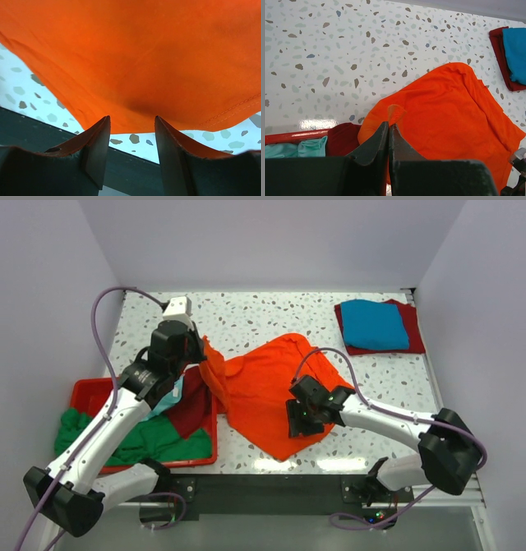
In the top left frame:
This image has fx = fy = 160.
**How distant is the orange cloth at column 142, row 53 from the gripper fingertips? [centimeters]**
Approximately 6.2 centimeters.

